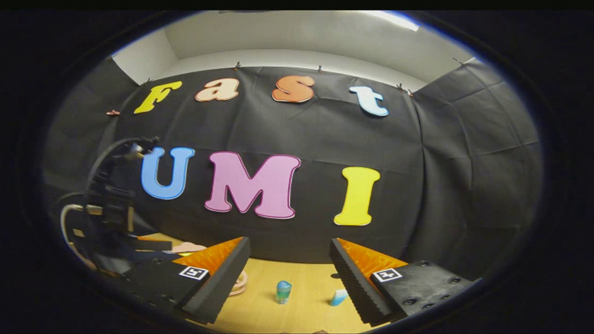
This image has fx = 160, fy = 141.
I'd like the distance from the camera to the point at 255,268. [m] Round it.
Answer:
0.53 metres
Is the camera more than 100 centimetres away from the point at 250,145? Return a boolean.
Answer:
False
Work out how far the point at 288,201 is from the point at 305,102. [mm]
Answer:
461 millimetres
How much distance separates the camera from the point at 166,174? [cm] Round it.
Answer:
56 centimetres
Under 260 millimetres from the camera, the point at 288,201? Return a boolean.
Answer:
False
